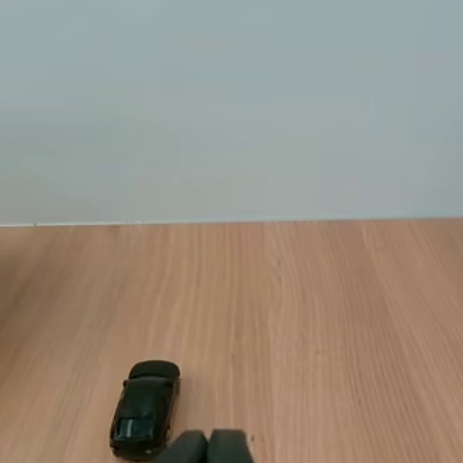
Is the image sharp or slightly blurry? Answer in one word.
Blurry
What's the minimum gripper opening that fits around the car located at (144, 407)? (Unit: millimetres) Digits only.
27
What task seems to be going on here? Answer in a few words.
Reaching for a toy car
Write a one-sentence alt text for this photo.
A small black toy car sits on a wood-grain surface near the dark tips of a gripper, with a pale wall behind.
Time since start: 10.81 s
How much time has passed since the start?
10.81 seconds have passed since the start.
